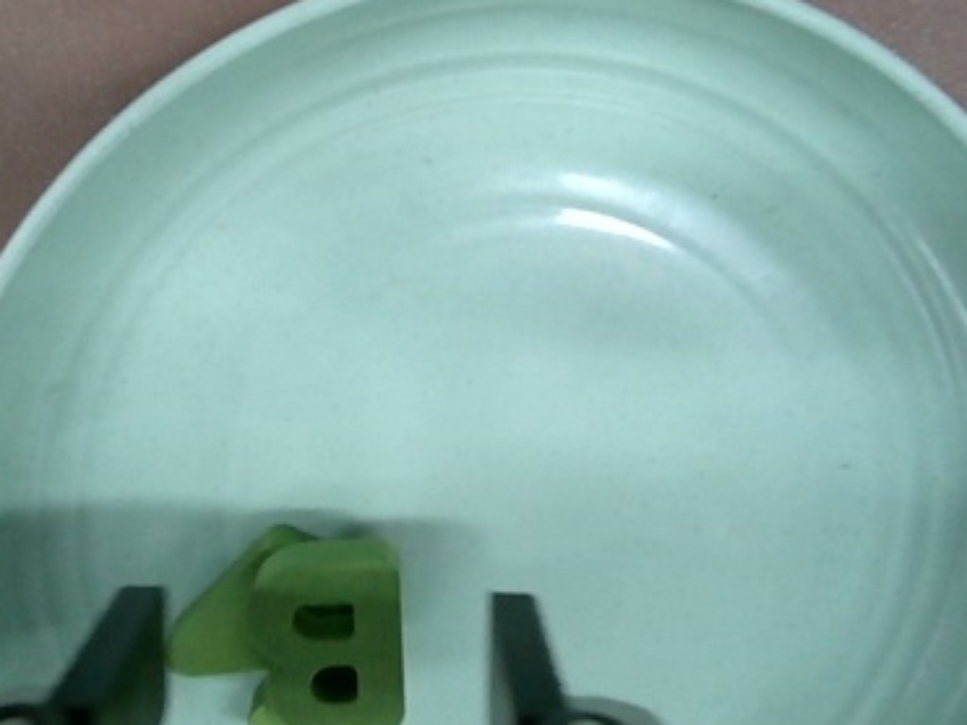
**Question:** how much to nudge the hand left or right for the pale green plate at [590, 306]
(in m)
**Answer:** Right by 0.046 metres

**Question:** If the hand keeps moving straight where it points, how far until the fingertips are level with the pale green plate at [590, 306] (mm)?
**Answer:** ~21 millimetres

